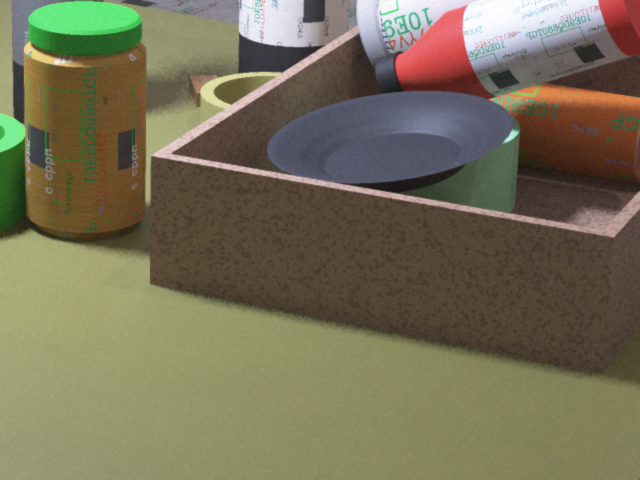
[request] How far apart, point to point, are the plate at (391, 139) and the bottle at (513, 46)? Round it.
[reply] Around 0.1 m.
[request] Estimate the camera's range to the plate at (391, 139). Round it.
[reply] Around 1.4 m.
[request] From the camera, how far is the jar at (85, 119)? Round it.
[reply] Around 1.3 m.
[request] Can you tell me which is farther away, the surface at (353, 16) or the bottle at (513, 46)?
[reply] The surface at (353, 16).
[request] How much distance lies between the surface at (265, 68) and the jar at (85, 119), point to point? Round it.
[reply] Around 0.3 m.
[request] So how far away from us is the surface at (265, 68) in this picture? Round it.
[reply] Around 1.6 m.
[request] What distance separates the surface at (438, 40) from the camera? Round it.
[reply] Around 1.4 m.
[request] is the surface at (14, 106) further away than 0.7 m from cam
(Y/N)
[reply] Y.
